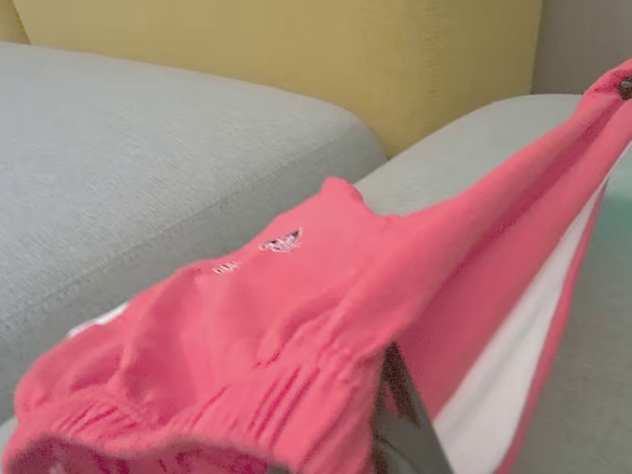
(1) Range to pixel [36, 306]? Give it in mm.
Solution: Approximately 409 millimetres.
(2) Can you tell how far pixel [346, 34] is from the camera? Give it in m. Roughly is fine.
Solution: Close to 0.69 metres.
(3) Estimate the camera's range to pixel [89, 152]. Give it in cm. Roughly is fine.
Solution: I'd say 56 centimetres.
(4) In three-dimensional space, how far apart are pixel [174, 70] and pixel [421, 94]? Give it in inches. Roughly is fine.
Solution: Straight line: 15 inches.
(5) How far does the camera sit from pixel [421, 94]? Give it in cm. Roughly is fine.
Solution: The camera is 68 centimetres from pixel [421, 94].
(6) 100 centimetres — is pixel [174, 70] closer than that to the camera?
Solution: Yes.
